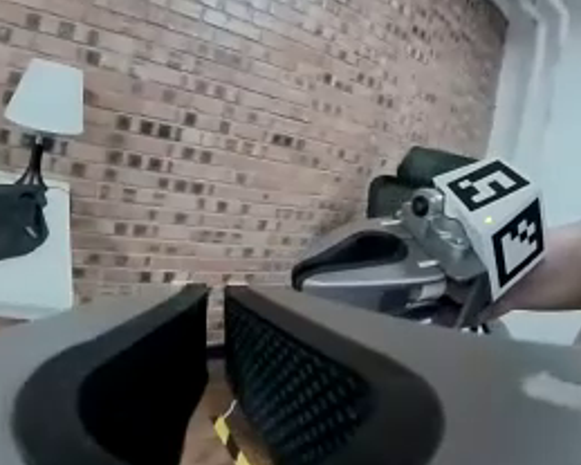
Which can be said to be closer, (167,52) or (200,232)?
(167,52)

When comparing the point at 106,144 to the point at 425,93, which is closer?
the point at 106,144

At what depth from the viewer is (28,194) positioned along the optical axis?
616mm

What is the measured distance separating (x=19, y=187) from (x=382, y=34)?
1.608 metres

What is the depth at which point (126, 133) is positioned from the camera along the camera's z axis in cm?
94.6

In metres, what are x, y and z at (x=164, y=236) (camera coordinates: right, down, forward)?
(-0.448, 0.031, 1.192)

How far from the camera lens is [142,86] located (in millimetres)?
909

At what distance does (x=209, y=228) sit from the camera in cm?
129.2

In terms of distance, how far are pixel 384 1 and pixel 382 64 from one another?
1.004 feet

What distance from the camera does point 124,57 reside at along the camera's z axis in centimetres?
83.5

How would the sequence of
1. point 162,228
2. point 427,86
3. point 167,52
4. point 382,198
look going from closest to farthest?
point 167,52
point 162,228
point 382,198
point 427,86

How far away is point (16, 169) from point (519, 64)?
319.8 centimetres

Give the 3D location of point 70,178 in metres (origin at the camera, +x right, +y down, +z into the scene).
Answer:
(-0.673, -0.135, 0.899)

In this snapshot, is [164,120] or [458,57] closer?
[164,120]

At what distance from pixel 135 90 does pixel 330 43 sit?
0.844m

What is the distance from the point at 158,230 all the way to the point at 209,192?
23.5 centimetres

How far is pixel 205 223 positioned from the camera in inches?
50.06

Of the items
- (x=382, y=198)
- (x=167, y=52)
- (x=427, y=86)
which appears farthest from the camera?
(x=427, y=86)

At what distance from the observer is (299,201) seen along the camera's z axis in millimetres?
1517

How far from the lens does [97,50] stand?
776 millimetres

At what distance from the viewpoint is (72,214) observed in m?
0.953

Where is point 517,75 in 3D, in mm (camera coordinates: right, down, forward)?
(1812, -1062, 2299)

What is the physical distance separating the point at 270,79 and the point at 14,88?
887 mm
